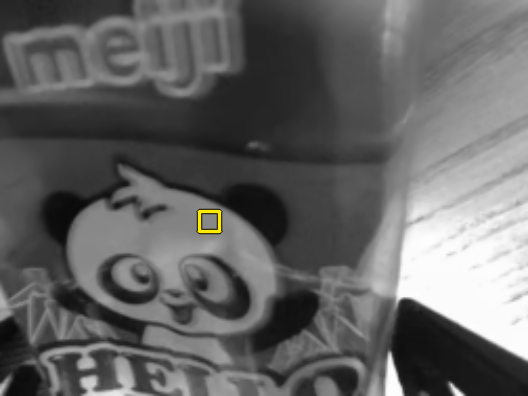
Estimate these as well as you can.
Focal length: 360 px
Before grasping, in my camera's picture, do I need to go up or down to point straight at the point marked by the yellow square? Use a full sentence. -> Going by the hand-eye camera, the hand must shift toward the point marked by the yellow square up.
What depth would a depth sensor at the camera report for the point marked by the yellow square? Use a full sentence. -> The point marked by the yellow square appears at a camera distance of 42 millimeters.
